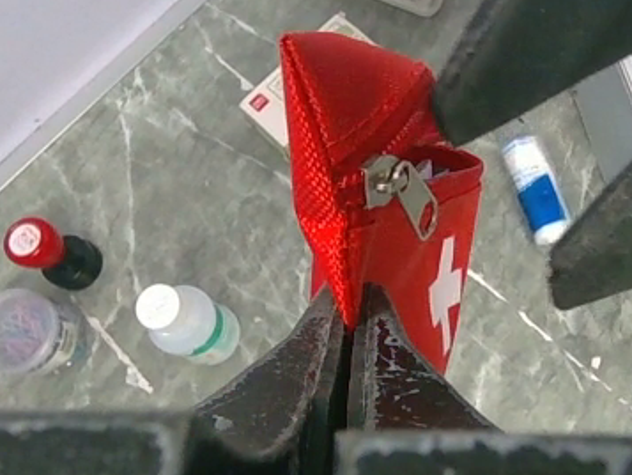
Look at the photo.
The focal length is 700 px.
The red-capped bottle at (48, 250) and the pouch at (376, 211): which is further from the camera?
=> From the camera's viewpoint, the farther of the red-capped bottle at (48, 250) and the pouch at (376, 211) is the red-capped bottle.
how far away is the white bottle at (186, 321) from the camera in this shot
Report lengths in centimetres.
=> The camera is separated from the white bottle at (186, 321) by 45.5 centimetres.
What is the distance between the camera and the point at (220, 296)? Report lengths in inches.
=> The range from the camera to the point at (220, 296) is 21.4 inches.
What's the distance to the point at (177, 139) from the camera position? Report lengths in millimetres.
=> Seen from the camera, the point at (177, 139) lies at a depth of 592 millimetres.
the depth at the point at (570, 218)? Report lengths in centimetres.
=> The range from the camera to the point at (570, 218) is 50.9 centimetres.
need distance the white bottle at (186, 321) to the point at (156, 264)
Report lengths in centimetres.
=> distance from the white bottle at (186, 321) to the point at (156, 264) is roughly 12.0 centimetres
